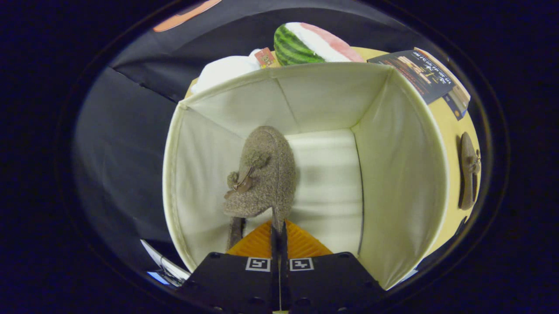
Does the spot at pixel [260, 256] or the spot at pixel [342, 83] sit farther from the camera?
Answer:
The spot at pixel [342, 83].
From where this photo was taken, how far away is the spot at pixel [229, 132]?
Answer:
Around 17.2 cm.
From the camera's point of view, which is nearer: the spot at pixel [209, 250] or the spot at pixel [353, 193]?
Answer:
The spot at pixel [209, 250].
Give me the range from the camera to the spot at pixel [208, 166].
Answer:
Around 13.1 cm.
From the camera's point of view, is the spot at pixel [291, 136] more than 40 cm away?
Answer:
No.
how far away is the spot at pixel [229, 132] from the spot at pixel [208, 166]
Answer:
Around 6.4 cm.
